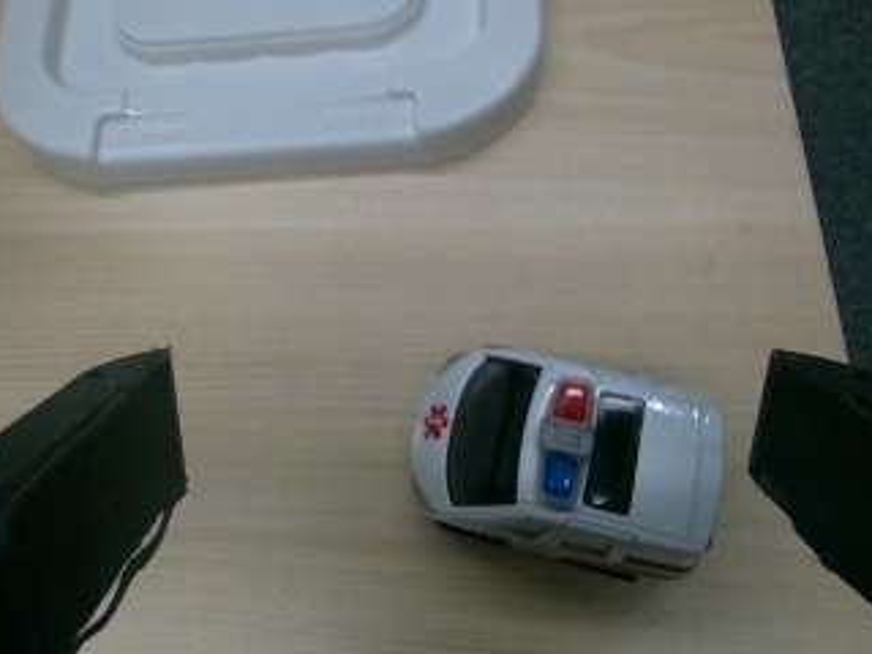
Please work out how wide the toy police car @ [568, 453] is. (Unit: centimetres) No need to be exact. 4 centimetres
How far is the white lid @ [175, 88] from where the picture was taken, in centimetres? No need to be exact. 18 centimetres
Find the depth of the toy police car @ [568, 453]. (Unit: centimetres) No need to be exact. 11 centimetres
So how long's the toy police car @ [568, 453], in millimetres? 57 millimetres
